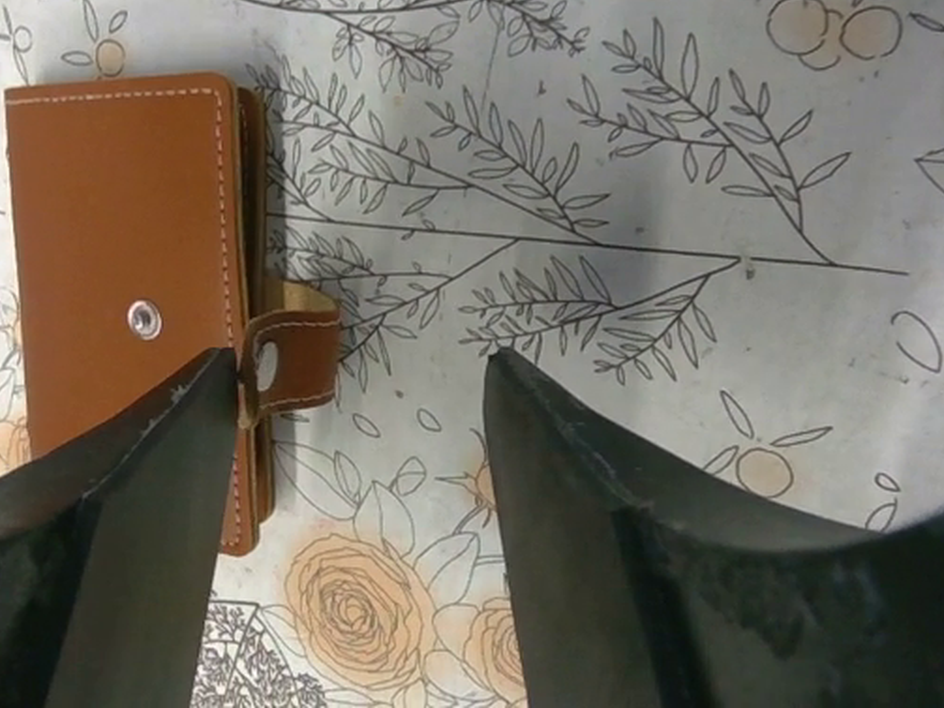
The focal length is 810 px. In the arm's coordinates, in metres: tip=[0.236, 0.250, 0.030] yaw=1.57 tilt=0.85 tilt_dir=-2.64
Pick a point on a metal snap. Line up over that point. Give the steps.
Metal snap: at (141, 312)
Where the gripper would land: (419, 335)
Gap right in the picture: about -0.060 m
Gap up in the picture: about 0.003 m
Picture right, in the arm's axes = (cos(yaw), sin(yaw)) = (cos(1.57), sin(1.57)) = (0.001, 1.000)
Picture up, in the arm's axes = (-sin(yaw), cos(yaw)) = (-1.000, 0.001)
Move = gap right * picture right + gap up * picture up = -0.060 * (0.001, 1.000) + 0.003 * (-1.000, 0.001) = (-0.003, -0.060) m
Target = tip + move = (0.236, 0.250) + (-0.003, -0.060) = (0.233, 0.190) m
Distance to move = sqrt((-0.003)^2 + (-0.060)^2) = 0.060 m
Lined up before the move (within 0.02 m)? 0.060 >= 0.02, so no
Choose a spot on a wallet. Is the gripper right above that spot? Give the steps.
Wallet: at (136, 153)
Where the gripper would land: (419, 335)
Gap right in the picture: about -0.058 m
Gap up in the picture: about 0.039 m
Picture right, in the arm's axes = (cos(yaw), sin(yaw)) = (cos(1.57), sin(1.57)) = (0.001, 1.000)
Picture up, in the arm's axes = (-sin(yaw), cos(yaw)) = (-1.000, 0.001)
Move = gap right * picture right + gap up * picture up = -0.058 * (0.001, 1.000) + 0.039 * (-1.000, 0.001) = (-0.039, -0.058) m
Target = tip + move = (0.236, 0.250) + (-0.039, -0.058) = (0.197, 0.192) m
Distance to move = sqrt((-0.039)^2 + (-0.058)^2) = 0.070 m
Lined up (within 0.02 m)? 0.070 >= 0.02, so no
